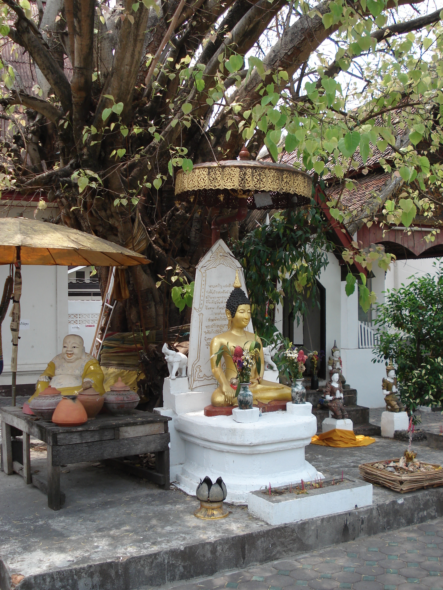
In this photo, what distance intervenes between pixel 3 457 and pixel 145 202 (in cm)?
363

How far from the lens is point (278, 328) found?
10031 mm

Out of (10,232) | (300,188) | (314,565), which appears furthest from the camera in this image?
(300,188)

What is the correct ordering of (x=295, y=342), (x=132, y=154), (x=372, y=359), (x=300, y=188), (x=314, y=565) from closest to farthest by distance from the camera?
1. (x=314, y=565)
2. (x=300, y=188)
3. (x=132, y=154)
4. (x=372, y=359)
5. (x=295, y=342)

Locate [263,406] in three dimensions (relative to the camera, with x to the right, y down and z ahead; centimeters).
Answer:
(41, 110, 512)

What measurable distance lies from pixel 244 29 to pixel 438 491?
538 centimetres

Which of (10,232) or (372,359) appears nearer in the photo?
(10,232)

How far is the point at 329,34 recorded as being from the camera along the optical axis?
608 cm

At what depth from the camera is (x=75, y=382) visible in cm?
509

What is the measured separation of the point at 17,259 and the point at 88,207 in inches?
51.7

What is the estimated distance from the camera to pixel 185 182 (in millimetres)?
5262

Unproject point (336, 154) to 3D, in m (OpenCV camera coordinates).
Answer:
(1.05, -1.29, 4.78)

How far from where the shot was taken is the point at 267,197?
621cm

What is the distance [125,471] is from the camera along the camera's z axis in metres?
5.33

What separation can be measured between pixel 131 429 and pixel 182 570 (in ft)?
4.39

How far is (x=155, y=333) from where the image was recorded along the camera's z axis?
6.84 meters

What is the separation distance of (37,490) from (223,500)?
6.04 feet

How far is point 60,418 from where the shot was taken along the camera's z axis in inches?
167

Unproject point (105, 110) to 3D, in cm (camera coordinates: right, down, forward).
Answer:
(-112, -179, 503)

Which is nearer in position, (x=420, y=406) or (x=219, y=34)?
(x=219, y=34)

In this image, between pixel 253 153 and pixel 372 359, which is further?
pixel 372 359

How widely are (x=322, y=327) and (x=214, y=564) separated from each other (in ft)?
20.1

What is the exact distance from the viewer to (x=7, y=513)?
418 centimetres
